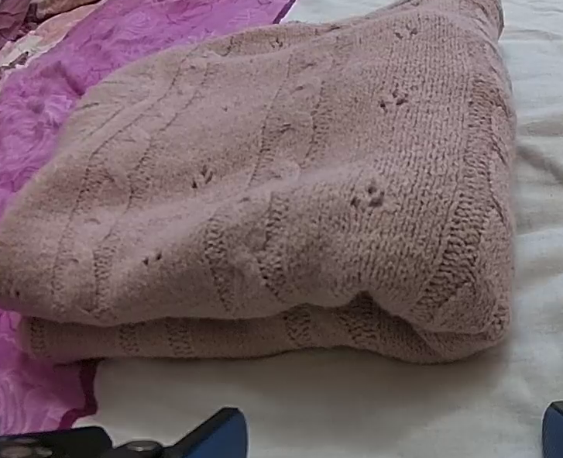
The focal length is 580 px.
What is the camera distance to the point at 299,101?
218mm

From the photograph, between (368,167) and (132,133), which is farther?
(132,133)

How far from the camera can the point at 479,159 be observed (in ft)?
0.529

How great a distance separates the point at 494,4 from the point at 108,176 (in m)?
0.212

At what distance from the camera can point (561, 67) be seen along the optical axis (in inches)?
10.64

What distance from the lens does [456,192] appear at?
0.495 feet

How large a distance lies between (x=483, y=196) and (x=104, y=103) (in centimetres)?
20.8

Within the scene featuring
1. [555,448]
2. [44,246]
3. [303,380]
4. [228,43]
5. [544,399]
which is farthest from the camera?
[228,43]

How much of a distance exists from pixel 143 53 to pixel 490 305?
1.586 ft

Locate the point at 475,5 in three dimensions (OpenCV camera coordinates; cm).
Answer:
(9.2, -11.4, 26.2)

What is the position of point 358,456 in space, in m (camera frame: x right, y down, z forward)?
(0.021, 0.066, 0.156)

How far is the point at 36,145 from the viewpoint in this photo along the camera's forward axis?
1.442 ft

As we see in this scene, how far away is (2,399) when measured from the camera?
23.9 cm

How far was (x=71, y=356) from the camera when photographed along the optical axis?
22.8 centimetres

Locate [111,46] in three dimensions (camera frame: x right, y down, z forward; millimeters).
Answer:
(-186, -194, 576)

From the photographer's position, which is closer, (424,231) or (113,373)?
(424,231)

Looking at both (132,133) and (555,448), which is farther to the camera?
(132,133)

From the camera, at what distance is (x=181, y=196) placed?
22.4 centimetres

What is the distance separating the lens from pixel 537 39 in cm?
31.1

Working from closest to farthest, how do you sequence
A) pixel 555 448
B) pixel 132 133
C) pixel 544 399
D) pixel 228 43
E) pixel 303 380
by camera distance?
1. pixel 555 448
2. pixel 544 399
3. pixel 303 380
4. pixel 132 133
5. pixel 228 43

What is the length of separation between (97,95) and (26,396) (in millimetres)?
154

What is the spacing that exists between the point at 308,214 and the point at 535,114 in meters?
0.143

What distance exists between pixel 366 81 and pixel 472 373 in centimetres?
10.5
